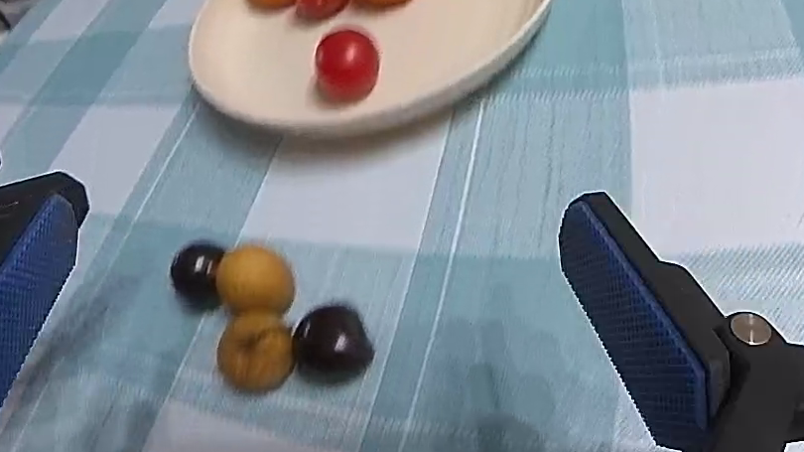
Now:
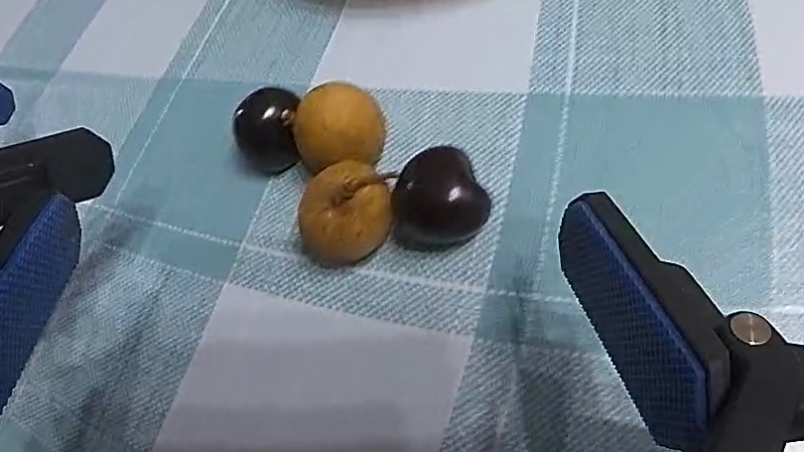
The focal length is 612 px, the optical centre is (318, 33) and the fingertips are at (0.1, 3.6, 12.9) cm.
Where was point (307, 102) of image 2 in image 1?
[226, 263]
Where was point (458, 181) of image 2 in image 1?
[344, 335]
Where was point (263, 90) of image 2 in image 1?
[195, 244]
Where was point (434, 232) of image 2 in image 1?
[327, 372]
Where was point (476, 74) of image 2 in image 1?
[378, 233]
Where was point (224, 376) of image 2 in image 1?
out of view
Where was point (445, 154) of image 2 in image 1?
[334, 313]
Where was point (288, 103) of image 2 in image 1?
[213, 258]
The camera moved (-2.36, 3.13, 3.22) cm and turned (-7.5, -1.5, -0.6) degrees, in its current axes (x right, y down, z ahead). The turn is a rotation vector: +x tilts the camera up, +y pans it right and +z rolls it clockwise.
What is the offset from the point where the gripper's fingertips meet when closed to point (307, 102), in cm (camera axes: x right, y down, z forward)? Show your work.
Match in image 1: (226, 263)
Lens distortion: too large to triangulate
Depth by eye ≈ 17.3 cm
Right of the camera = (x - centre x) * depth / focal length = (307 - 318) * 17.3 / 612 = -0.3 cm
Down from the camera = (y - centre y) * depth / focal length = (102 - 33) * 17.3 / 612 = 2.0 cm
From the fingertips = (right, down, depth) - fingertips = (-0.3, 2.0, 17.3) - (0.1, 3.6, 12.9) = (-0.4, -1.6, 4.4) cm
Between the fingers? no
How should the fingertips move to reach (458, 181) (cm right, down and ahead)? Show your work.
Match in image 1: (344, 335)
Lens distortion: significant, but it mostly cancels in the depth
Corrected for the turn = (344, 335) rotated by (7.5, 1.5, 0.6) degrees = (356, 242)
Parallax in x = 356 - 458 = -102 px
Pixels from centre = 356 - 318 = 38 px
Depth = (focal length * move right - pixels from centre * move ahead) / parallax = (612 * (-2.36) - 38 * 3.22) / (-102) = (-1444.32 - 122.36) / (-102) = -1566.68 / (-102) = 15.4 cm
Right of the camera = (x - centre x) * depth / focal length = (458 - 318) * 15.4 / 612 = 3.5 cm
Down from the camera = (y - centre y) * depth / focal length = (181 - 33) * 15.4 / 612 = 3.7 cm
From the fingertips = (right, down, depth) - fingertips = (3.5, 3.7, 15.4) - (0.1, 3.6, 12.9) = (3.4, 0.1, 2.5) cm
Between the fingers? no
